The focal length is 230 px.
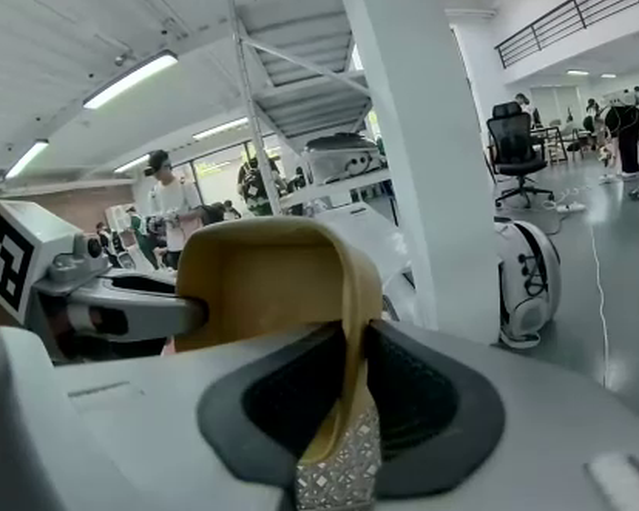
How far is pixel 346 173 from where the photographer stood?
1.148 m

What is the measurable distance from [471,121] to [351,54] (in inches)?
47.06

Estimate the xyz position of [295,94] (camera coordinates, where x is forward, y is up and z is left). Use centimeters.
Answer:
(81.3, 63.8, 11.7)

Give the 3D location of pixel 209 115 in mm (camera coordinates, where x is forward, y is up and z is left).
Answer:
(3842, 2559, 2202)

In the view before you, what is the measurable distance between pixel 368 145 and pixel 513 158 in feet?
6.540

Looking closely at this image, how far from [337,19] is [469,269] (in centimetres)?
131.4

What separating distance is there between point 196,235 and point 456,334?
0.835 meters

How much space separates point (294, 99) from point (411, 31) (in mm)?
584

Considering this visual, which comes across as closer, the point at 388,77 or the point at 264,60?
the point at 388,77

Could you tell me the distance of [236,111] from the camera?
150.58 inches

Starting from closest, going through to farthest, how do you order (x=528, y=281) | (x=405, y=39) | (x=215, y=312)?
(x=215, y=312), (x=405, y=39), (x=528, y=281)

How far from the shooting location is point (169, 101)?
2943 mm

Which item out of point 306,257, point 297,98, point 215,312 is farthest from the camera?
point 297,98

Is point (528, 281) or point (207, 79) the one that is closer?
point (528, 281)

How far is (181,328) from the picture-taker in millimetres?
176

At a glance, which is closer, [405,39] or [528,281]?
[405,39]

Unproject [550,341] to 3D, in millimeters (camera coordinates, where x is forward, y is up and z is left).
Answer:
(605, -362, -809)

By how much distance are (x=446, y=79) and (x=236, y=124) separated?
4706 millimetres

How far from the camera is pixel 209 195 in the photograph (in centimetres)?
586.8

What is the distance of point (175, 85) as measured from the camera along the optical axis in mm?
2574

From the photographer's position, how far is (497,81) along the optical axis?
3767mm

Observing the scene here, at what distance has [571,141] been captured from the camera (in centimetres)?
240.5

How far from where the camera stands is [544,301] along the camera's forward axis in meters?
0.602
